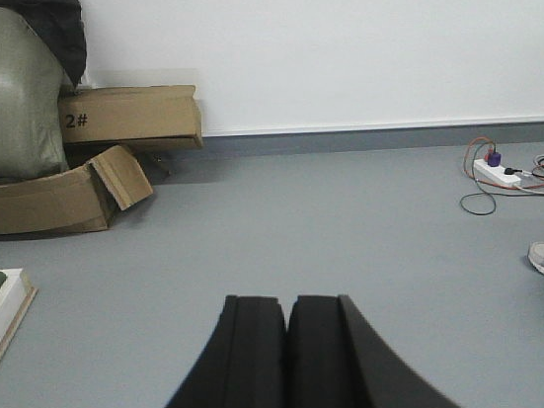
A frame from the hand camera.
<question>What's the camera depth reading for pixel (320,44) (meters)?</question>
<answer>~2.01 metres</answer>
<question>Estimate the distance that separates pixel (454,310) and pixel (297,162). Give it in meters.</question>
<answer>~1.04 metres</answer>
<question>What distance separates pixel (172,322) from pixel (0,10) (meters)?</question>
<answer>~1.19 metres</answer>
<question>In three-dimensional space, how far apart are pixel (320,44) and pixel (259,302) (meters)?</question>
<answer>~2.01 metres</answer>
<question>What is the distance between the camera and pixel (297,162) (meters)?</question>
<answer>~2.20 metres</answer>
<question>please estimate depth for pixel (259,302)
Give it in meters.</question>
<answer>~0.13 metres</answer>
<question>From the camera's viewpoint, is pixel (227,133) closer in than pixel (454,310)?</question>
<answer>nope</answer>
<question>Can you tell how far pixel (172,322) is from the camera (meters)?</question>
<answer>~1.39 metres</answer>
